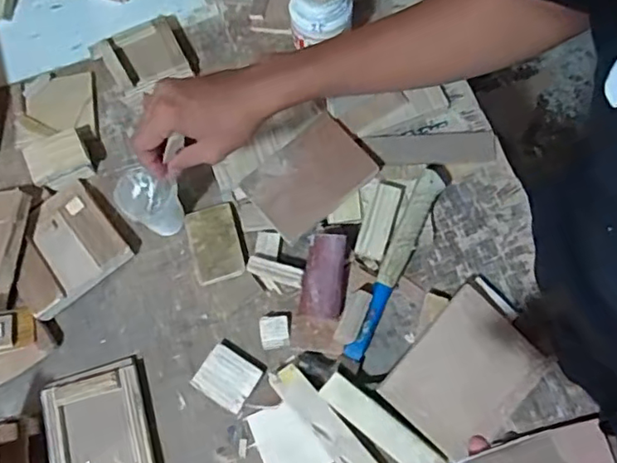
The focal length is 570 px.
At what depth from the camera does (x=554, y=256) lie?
54.9cm

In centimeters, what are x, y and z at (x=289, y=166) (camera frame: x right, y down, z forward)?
(-2.4, -8.1, 71.5)

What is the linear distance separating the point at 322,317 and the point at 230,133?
0.823 ft

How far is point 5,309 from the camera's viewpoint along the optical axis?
26.72 inches

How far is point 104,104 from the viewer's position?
0.804 meters

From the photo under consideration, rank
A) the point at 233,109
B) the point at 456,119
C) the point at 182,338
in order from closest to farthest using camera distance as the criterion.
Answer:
the point at 233,109 < the point at 182,338 < the point at 456,119

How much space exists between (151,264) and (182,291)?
58 mm

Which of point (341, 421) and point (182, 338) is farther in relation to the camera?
point (182, 338)

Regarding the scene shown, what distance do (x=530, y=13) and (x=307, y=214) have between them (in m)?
0.337

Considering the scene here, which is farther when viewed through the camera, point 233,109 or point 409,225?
point 409,225

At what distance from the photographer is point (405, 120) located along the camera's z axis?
0.756 metres

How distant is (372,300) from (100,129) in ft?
1.451

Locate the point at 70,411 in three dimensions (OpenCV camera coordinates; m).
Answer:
(-0.272, 0.205, 0.658)

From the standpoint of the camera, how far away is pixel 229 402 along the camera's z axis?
65.7cm

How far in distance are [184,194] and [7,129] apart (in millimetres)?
283

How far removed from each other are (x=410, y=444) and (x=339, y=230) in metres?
0.262

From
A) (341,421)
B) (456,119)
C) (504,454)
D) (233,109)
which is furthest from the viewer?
(456,119)

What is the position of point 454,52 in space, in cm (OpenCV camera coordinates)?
(12.7, -15.5, 49.4)

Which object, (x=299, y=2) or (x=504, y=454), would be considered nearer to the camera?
(x=504, y=454)

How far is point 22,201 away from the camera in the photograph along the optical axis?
707 millimetres

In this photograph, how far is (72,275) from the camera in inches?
27.65

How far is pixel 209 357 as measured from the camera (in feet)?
2.197

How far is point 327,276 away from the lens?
0.660 m
